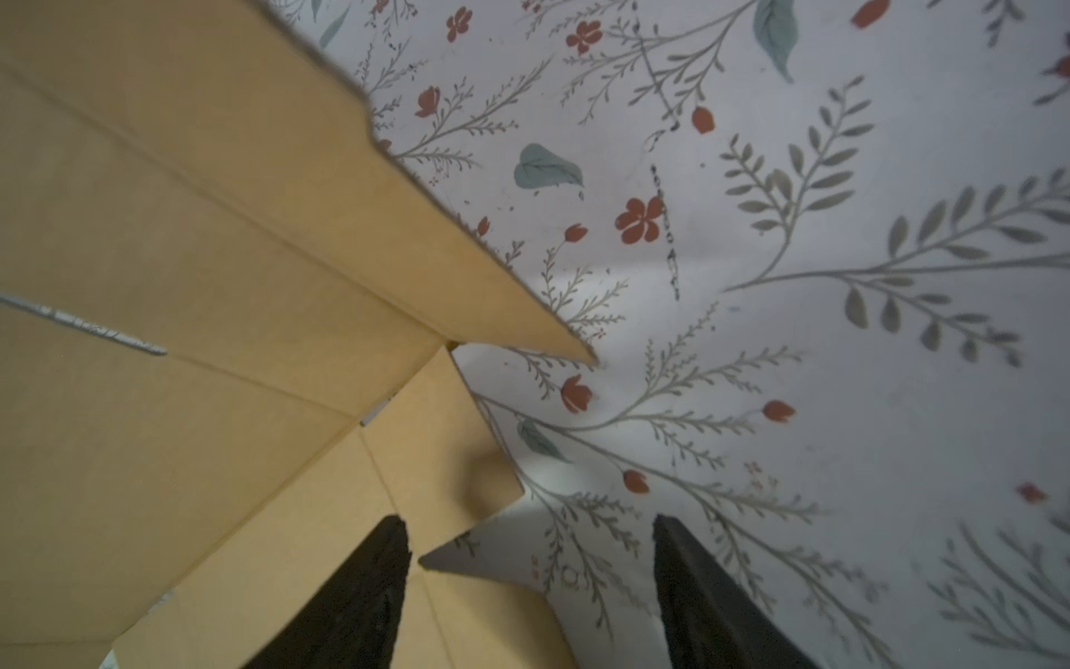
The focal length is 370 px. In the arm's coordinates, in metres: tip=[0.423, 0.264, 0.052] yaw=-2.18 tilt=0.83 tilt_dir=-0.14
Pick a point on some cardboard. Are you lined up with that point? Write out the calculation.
Cardboard: pixel (209, 214)
Where the gripper would land if it went straight down: (576, 516)
Offset right in the image ≈ -0.046 m
Offset up in the image ≈ 0.064 m
Image right, in the arm's axes = (cos(yaw), sin(yaw)) = (cos(-2.18), sin(-2.18)) = (-0.572, -0.820)
Image up, in the arm's axes = (-sin(yaw), cos(yaw)) = (0.820, -0.572)
Move = offset right × image right + offset up × image up = -0.046 × (-0.572, -0.820) + 0.064 × (0.820, -0.572) = (0.079, 0.001) m
Goal = tip + move = (0.423, 0.264) + (0.079, 0.001) = (0.502, 0.265) m
Length of the move = √(0.079² + 0.001²) = 0.079 m
Lined up (within 0.02 m)? 0.079 ≥ 0.02, so no
